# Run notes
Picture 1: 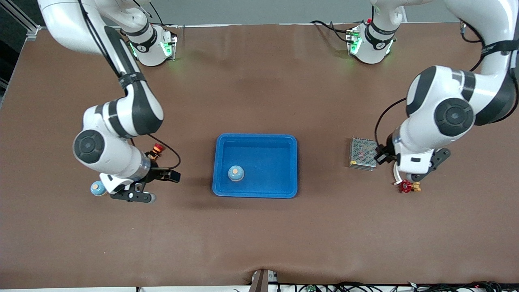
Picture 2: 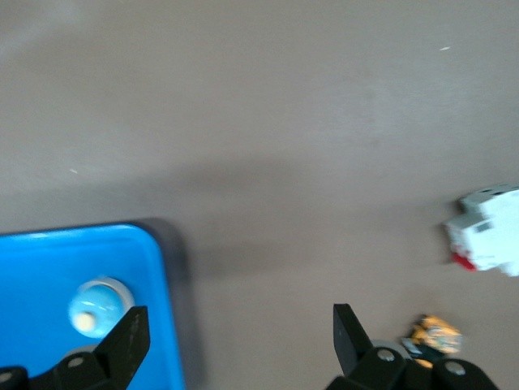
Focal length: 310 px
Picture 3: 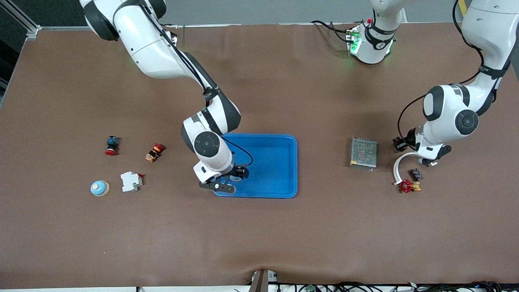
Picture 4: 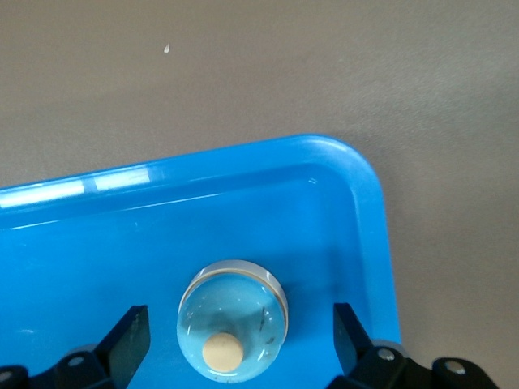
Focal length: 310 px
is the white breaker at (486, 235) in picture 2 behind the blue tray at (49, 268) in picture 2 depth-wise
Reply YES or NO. NO
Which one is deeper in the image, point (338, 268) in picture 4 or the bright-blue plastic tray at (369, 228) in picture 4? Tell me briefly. Point (338, 268) in picture 4 is more distant.
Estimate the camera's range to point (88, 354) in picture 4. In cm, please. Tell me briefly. I'd estimate 10.7 cm.
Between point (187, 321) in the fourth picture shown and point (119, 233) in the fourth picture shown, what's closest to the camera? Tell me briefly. Closer: point (187, 321) in the fourth picture shown
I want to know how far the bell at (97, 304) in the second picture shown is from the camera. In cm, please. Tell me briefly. I'd say 33.1 cm.
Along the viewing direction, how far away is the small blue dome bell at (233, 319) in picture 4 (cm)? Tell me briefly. 15.7 cm, roughly.
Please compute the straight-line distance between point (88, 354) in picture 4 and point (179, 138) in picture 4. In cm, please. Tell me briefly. My estimate is 11.8 cm.
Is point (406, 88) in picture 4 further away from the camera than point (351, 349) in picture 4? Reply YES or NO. YES
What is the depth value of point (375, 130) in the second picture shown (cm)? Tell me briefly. Its depth is about 31.4 cm.
